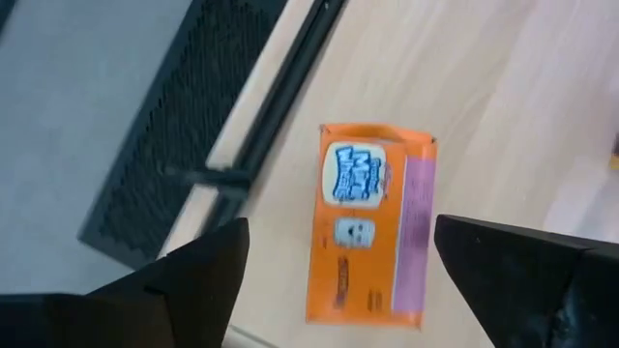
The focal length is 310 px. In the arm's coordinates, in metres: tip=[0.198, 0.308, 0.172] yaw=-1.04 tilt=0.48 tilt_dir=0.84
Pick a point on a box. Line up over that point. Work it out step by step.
Box: pixel (372, 227)
Going straight down, the gripper lands at: (341, 231)
Error right in the picture: about 0.010 m
Error up in the picture: about 0.002 m
Picture right, in the arm's axes = (cos(yaw), sin(yaw)) = (cos(-1.04), sin(-1.04)) = (0.506, -0.862)
Picture up, in the arm's axes = (-sin(yaw), cos(yaw)) = (0.862, 0.506)
Move = error right * picture right + error up * picture up = 0.010 * (0.506, -0.862) + 0.002 * (0.862, 0.506) = (0.007, -0.008) m
Goal = tip + move = (0.198, 0.308) + (0.007, -0.008) = (0.205, 0.300) m
Length of the move = sqrt(0.007^2 + (-0.008)^2) = 0.011 m
Lined up to begin with (within 0.02 m)? 0.011 < 0.02, so yes
